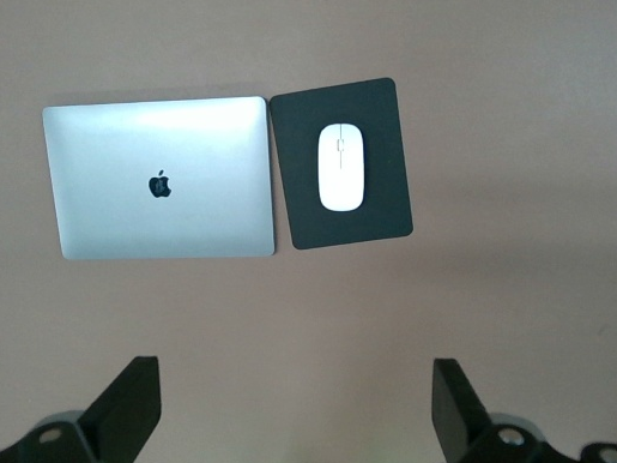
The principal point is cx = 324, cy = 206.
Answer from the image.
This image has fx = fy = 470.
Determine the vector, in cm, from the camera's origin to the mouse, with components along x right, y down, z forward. (2.1, -8.4, 59.7)
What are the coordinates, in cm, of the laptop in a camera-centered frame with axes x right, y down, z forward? (-22.6, -3.9, 62.6)
